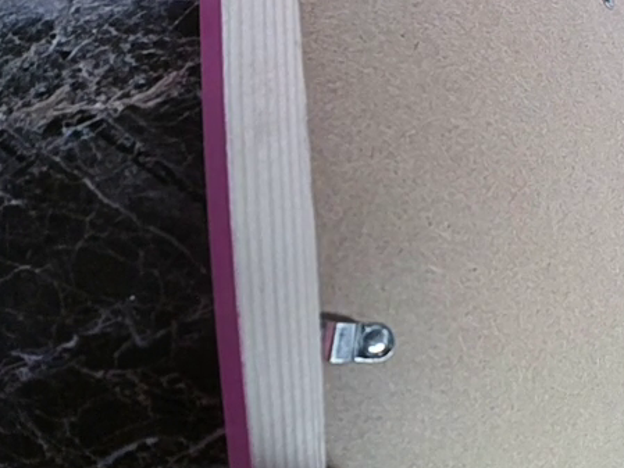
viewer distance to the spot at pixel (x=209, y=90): 0.085m
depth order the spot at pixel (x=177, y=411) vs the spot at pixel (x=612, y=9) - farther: the spot at pixel (x=612, y=9)
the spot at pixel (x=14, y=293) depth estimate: 0.076m
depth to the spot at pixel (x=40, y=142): 0.078m
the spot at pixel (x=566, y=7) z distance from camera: 0.127m
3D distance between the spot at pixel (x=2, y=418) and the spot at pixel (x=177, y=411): 0.036m
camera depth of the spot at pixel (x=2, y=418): 0.075m
